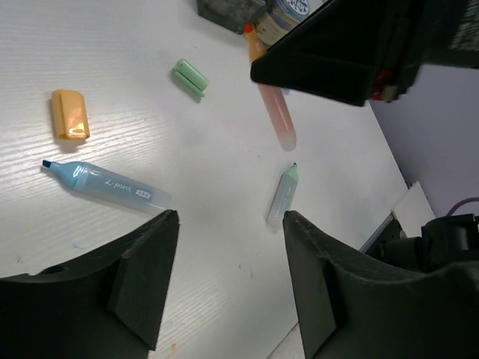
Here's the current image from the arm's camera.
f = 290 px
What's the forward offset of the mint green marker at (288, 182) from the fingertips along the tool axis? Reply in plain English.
The mint green marker at (288, 182): 158mm.
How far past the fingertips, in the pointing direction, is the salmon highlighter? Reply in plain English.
The salmon highlighter: 109mm.
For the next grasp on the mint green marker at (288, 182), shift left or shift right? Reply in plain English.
Right, that's it.
